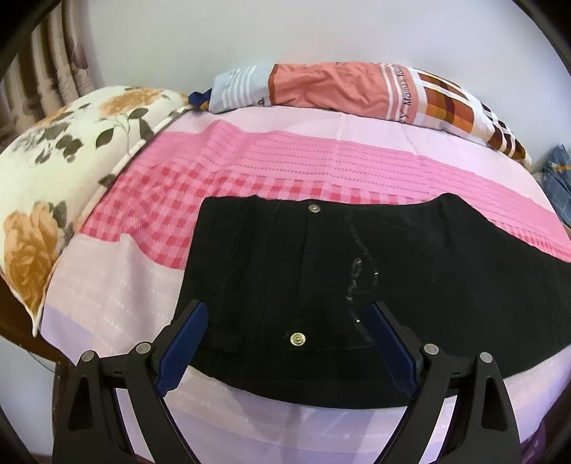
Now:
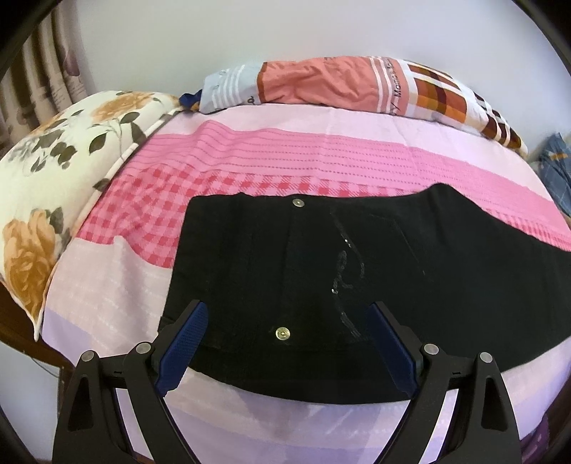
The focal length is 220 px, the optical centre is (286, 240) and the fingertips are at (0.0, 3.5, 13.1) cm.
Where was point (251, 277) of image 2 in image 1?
[265, 281]
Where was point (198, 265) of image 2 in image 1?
[209, 266]
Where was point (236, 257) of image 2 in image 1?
[249, 260]
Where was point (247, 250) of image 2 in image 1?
[261, 254]
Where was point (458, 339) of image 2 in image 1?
[462, 343]
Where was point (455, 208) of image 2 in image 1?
[463, 218]
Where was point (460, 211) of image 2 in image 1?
[467, 221]
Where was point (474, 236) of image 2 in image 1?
[480, 246]
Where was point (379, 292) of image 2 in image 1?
[388, 297]
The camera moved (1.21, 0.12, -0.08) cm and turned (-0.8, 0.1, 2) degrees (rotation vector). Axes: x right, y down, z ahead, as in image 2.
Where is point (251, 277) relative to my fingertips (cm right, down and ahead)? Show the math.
Match in image 1: (265, 281)
Lens distortion: small
With the camera's turn undone = (265, 281) rotated by (0.8, -0.1, -2) degrees = (266, 279)
Parallax in x = 266 - 251 = 15 px
Pixels from centre = 266 - 286 = -20 px
Depth = (focal length * move right - pixels from centre * move ahead) / parallax = (220 * 1.21 - (-20) * (-0.08)) / 15 = (266.2 - 1.6) / 15 = 264.6 / 15 = 17.6 cm
Right of the camera = (x - centre x) * depth / focal length = (251 - 286) * 17.6 / 220 = -2.8 cm
Down from the camera = (y - centre y) * depth / focal length = (277 - 240) * 17.6 / 220 = 3.0 cm
From the fingertips = (right, down, depth) - fingertips = (-2.8, 3.0, 17.6) - (0.0, 3.5, 13.1) = (-2.8, -0.5, 4.5) cm
Between the fingers? no
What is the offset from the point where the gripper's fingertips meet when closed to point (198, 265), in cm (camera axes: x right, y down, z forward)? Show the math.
Match in image 1: (209, 266)
Lens distortion: too large to triangulate
Estimated depth ~ 16.7 cm
Right of the camera ~ -7.1 cm
Down from the camera ~ 1.9 cm
From the fingertips = (right, down, depth) - fingertips = (-7.1, 1.9, 16.7) - (0.0, 3.5, 13.1) = (-7.1, -1.6, 3.6) cm
Between the fingers? no
